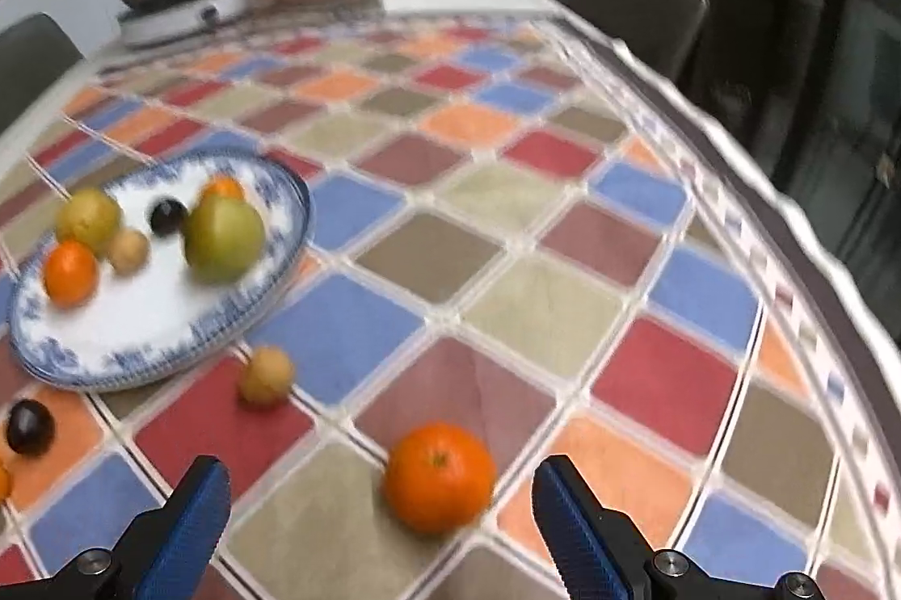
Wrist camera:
Input: Is a finger opening of 9 centimetres wide enough for the tangerine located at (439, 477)? Yes or no?
Output: yes
Input: The spot occupied by the tangerine located at (439, 477) is where the blue-and-white plate located at (147, 325) needs to end up; what move in the camera's left/right, up/down and forward/back directions gets it there?
Output: right: 15.0 centimetres, down: 5.2 centimetres and back: 9.4 centimetres
